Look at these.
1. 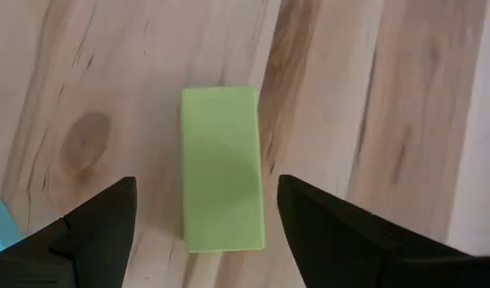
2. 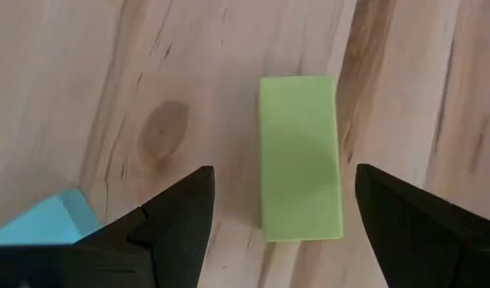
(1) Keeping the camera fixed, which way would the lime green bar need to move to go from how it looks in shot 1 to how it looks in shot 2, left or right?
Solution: Right.
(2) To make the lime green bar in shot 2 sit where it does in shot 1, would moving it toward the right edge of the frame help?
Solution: No.
